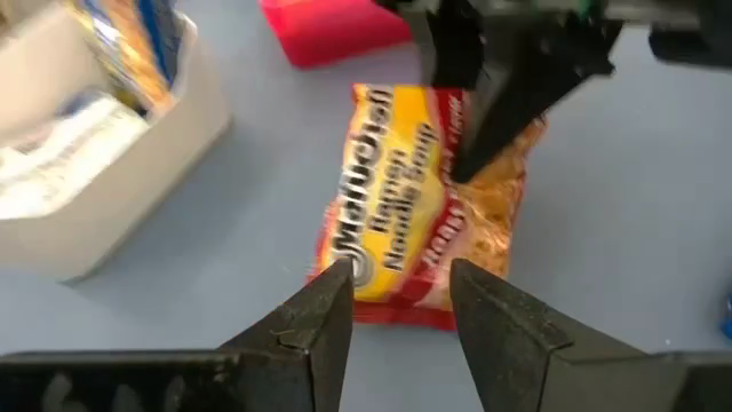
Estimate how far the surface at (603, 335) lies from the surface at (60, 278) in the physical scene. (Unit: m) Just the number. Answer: 0.307
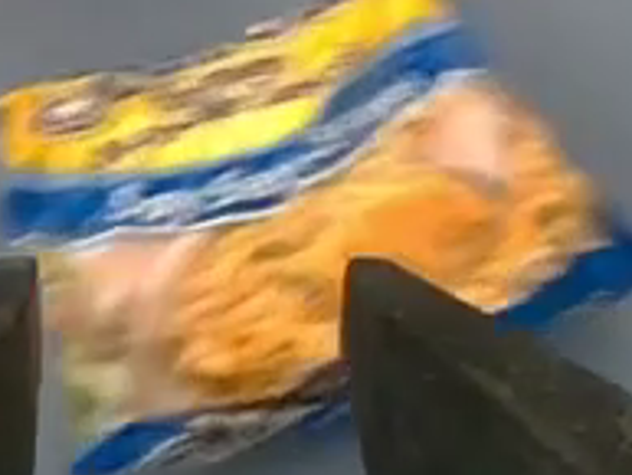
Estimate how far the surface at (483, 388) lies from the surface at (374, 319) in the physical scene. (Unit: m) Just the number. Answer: 0.020
